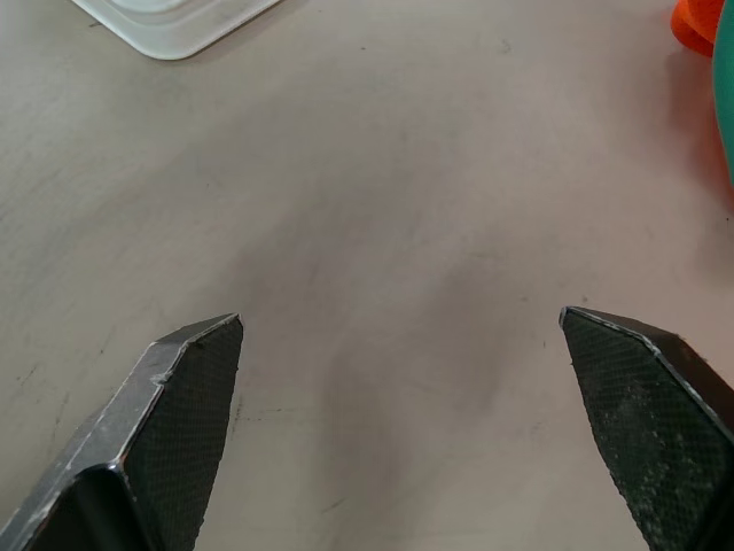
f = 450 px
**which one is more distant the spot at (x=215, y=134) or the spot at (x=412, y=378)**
spot at (x=215, y=134)

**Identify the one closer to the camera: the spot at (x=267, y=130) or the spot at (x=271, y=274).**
spot at (x=271, y=274)

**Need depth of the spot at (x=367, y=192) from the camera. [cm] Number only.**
15.6

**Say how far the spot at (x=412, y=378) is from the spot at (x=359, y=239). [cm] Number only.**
4.8

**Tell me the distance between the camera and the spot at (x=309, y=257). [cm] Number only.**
14.4

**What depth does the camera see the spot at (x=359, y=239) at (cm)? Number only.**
14.8

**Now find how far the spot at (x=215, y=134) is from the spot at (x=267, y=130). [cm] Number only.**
1.9

